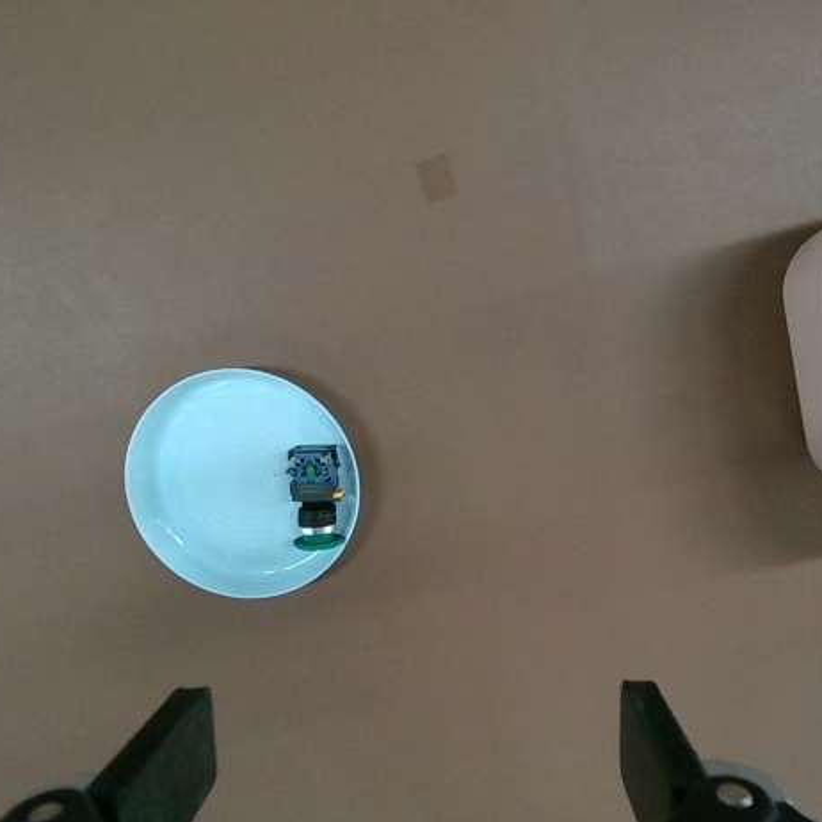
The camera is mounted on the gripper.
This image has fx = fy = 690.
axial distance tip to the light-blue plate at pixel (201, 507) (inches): 15
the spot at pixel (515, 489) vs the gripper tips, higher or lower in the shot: higher
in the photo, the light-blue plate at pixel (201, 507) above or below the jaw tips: above
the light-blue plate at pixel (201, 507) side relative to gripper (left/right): left
